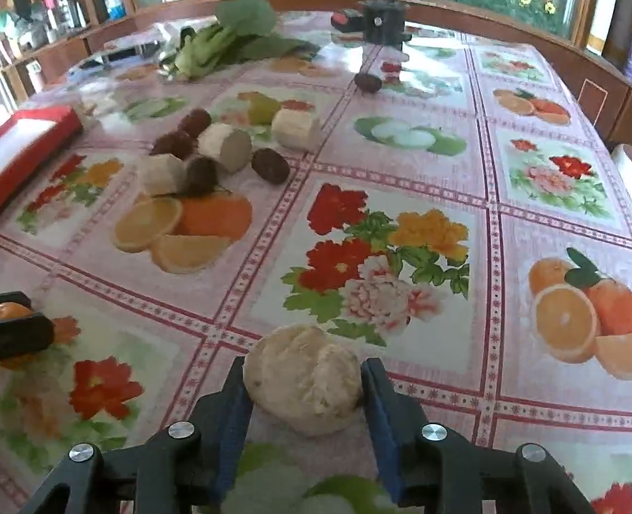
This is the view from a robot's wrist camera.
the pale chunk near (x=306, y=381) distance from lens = 0.096 metres
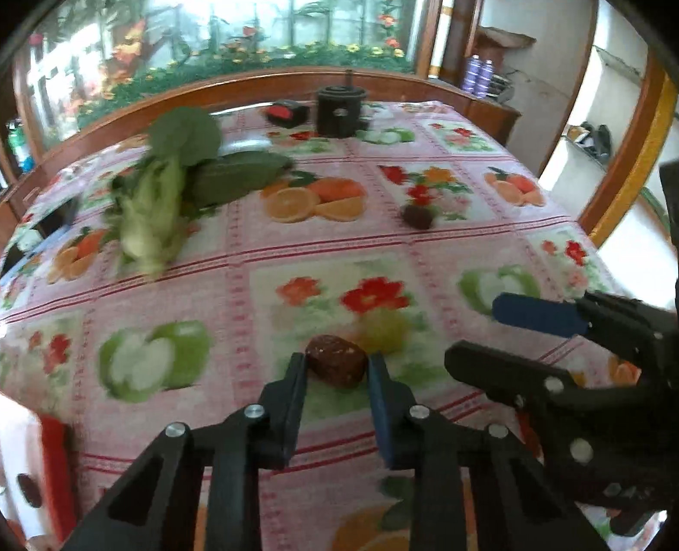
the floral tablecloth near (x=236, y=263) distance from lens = 0.161 metres
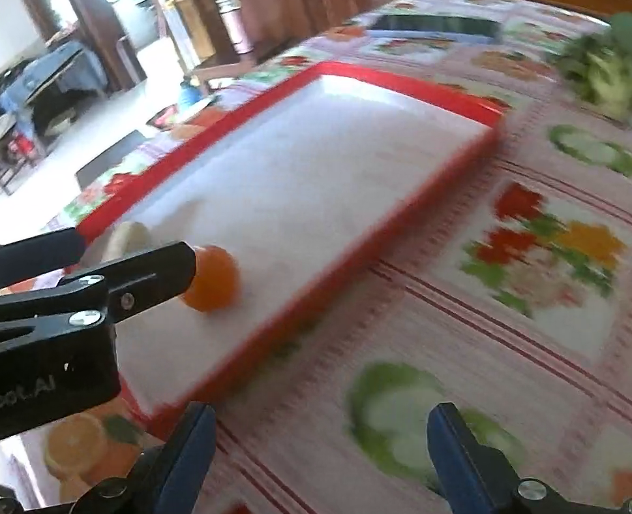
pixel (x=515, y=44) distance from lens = 0.388 metres
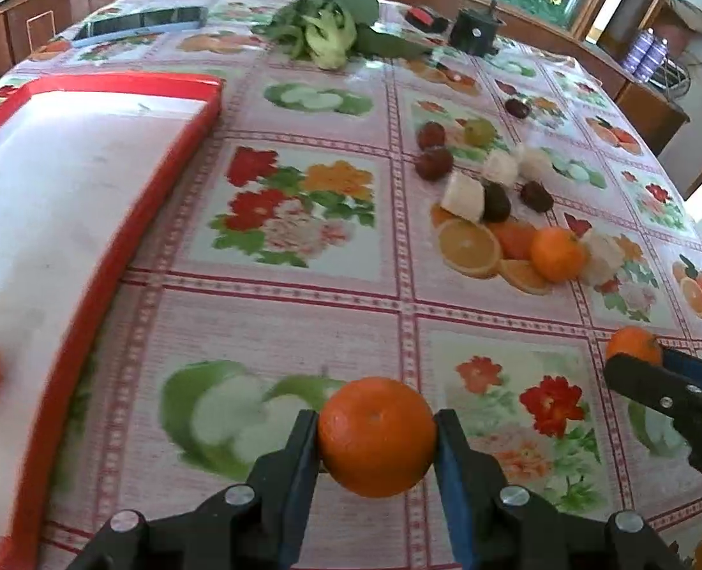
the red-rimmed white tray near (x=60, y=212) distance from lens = 0.178 metres
